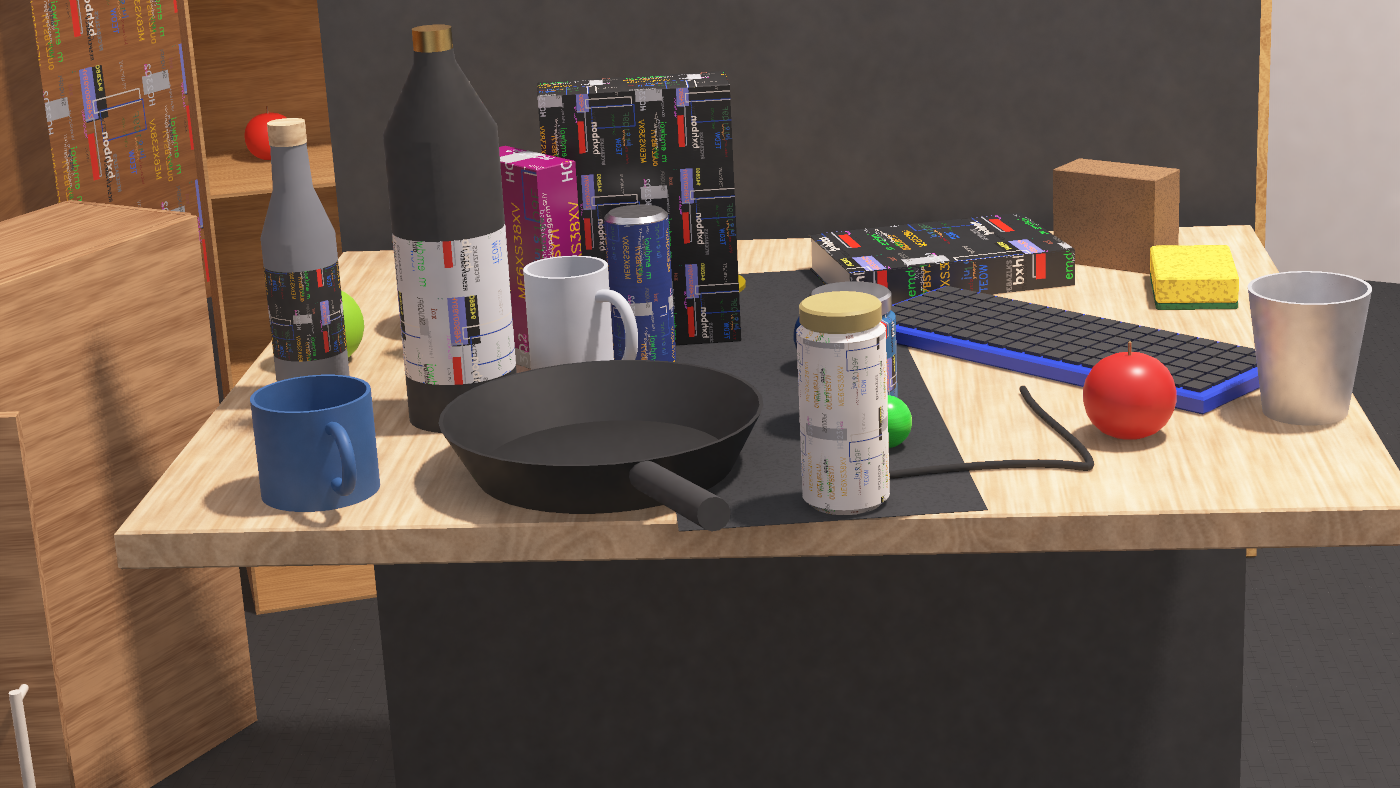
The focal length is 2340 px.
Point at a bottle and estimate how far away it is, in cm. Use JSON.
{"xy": [301, 264], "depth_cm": 187.6}
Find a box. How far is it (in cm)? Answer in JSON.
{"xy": [1115, 212], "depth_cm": 216.8}
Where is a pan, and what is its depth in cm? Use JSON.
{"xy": [606, 431], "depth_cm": 180.9}
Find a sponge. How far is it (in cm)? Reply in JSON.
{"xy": [1193, 277], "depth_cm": 204.4}
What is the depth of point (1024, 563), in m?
2.490
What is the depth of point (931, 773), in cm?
257.7
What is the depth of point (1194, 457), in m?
1.705
